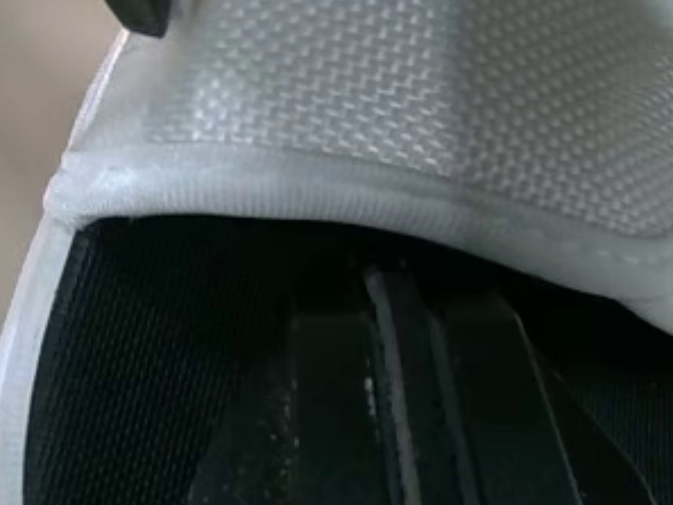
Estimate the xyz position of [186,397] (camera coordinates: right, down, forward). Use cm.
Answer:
(-1.5, 1.5, 9.0)

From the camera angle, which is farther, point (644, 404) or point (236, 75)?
point (644, 404)

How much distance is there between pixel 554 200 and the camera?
0.08m

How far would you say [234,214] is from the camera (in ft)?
0.27

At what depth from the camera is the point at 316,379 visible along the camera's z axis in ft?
0.22

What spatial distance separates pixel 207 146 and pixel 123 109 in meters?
0.01

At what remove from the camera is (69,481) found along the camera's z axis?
0.296 ft

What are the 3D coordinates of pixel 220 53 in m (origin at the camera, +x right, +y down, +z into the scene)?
(-0.011, -0.018, 0.079)

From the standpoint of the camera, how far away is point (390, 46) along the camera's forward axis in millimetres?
77

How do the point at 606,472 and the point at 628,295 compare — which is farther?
the point at 628,295

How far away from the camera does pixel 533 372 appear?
6.9 centimetres

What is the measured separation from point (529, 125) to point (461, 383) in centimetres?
2.7

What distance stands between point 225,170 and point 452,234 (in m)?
0.02

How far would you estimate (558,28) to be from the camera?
0.08m

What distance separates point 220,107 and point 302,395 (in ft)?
0.09

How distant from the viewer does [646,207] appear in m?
0.09
